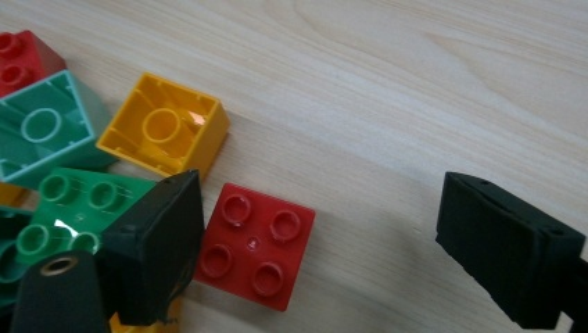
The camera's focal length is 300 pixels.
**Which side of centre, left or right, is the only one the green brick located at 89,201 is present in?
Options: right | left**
left

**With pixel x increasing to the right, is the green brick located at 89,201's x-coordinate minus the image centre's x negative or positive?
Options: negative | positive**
negative

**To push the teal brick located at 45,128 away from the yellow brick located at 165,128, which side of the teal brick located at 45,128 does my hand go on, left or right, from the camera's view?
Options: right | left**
right

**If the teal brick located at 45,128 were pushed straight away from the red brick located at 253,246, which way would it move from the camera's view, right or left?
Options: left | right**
left

